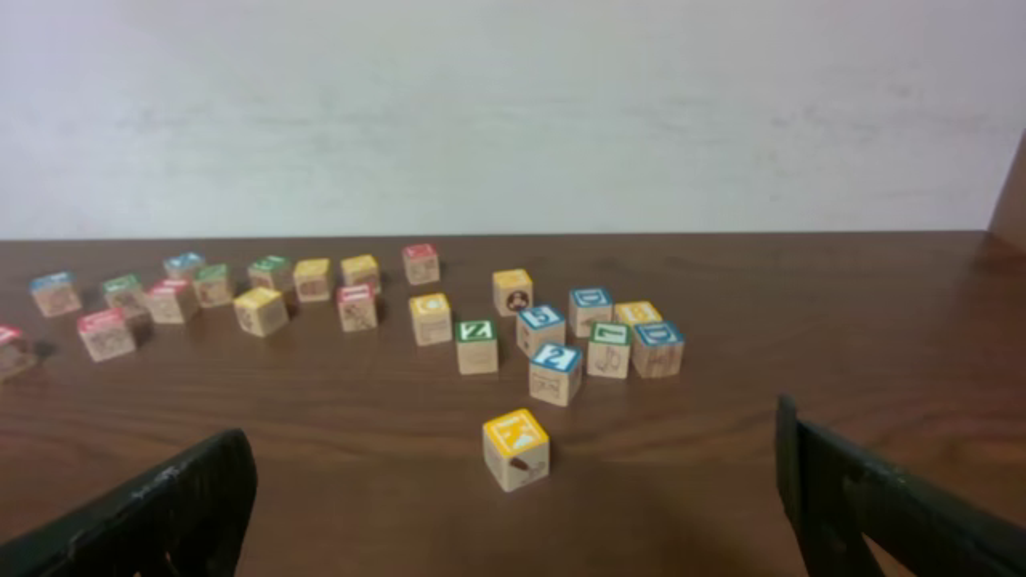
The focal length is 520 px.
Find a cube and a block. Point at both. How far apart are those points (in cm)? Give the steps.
Cube: pixel (475, 330), depth ≈ 39.9 cm
Block: pixel (515, 433), depth ≈ 30.5 cm
Offset across the image ≈ 6.0 cm
Depth offset = 39.9 - 30.5 = 9.4 cm
Total distance = √(offset across the image² + depth offset²) = √(6.0² + 9.4²) = 11.2 cm
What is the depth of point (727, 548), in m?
0.27
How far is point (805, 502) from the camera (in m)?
0.09
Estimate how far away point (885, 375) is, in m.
0.39
